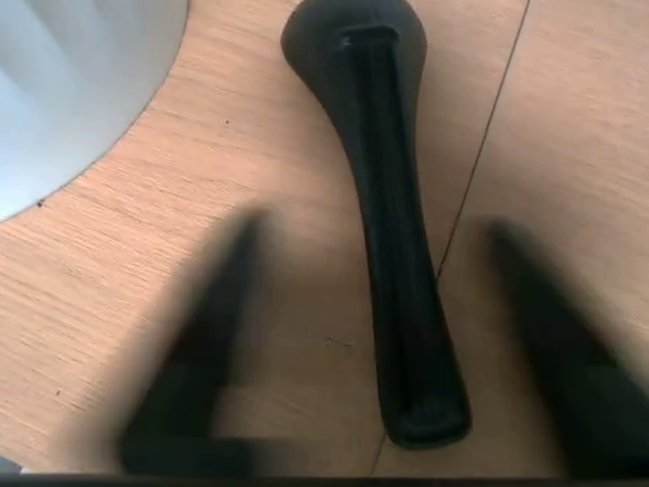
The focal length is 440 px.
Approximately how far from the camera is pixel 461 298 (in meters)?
0.143

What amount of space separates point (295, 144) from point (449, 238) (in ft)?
0.205

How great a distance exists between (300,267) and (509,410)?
76 mm

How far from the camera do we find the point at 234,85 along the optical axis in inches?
6.37

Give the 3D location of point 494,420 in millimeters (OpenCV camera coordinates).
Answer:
(49, 51, 126)

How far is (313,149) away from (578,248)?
9.4 centimetres

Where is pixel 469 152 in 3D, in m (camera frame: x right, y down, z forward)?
(0.052, -0.032, 0.155)

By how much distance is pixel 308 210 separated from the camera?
0.150m

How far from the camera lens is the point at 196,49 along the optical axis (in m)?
0.167

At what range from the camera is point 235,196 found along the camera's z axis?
15.2 centimetres

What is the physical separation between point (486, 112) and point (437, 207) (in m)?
0.040

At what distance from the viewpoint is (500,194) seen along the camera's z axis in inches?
5.89

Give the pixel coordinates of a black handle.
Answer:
[398, 311]

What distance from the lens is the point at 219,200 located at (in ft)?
0.496

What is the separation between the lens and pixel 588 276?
13.8cm
